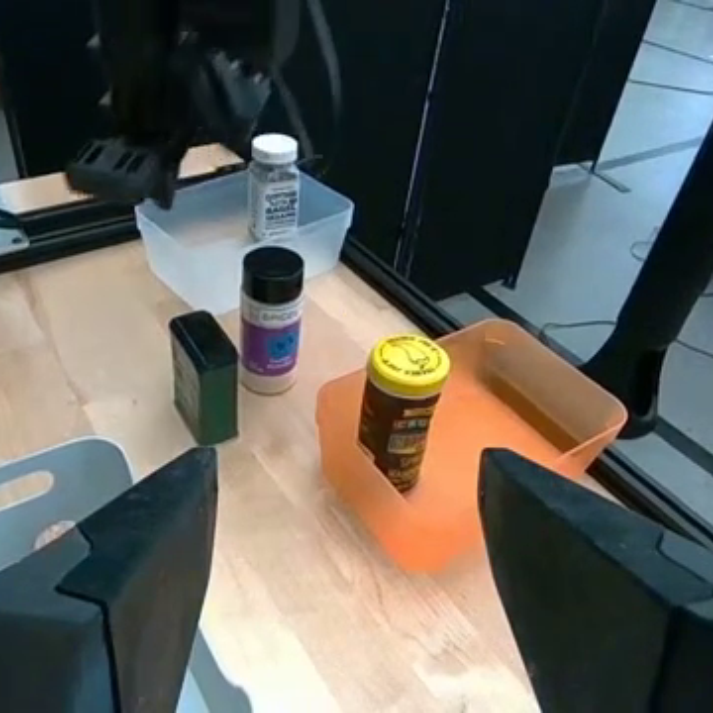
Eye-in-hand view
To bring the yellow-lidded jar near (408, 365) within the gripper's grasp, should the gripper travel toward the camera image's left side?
no
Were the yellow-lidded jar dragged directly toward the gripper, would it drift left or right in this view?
left
